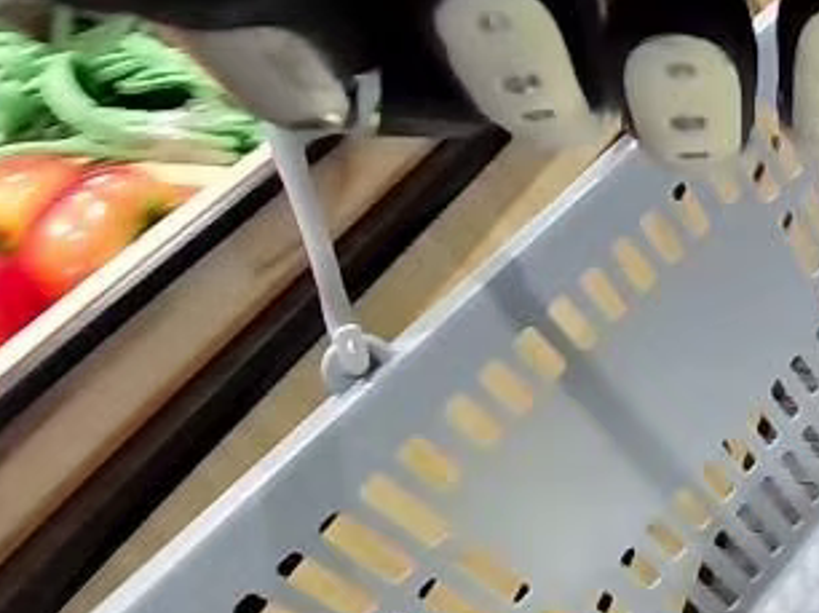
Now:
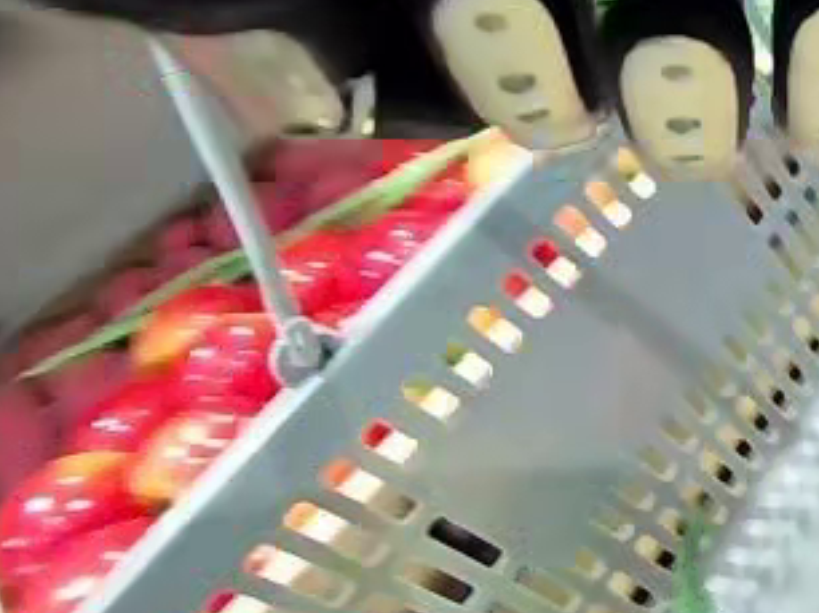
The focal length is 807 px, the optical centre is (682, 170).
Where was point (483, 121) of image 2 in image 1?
on the gripper
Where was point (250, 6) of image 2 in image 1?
on the gripper
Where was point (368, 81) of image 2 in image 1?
on the gripper
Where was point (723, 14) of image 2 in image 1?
on the gripper
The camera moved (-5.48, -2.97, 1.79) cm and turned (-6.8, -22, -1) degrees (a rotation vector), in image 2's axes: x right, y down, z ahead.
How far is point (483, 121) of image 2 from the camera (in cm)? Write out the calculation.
Match in image 1: it moves with the camera, so can't triangulate
Depth by eye ≈ 9.7 cm
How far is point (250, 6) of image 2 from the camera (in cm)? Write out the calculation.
Match in image 1: it moves with the camera, so can't triangulate
Depth by eye ≈ 7.1 cm
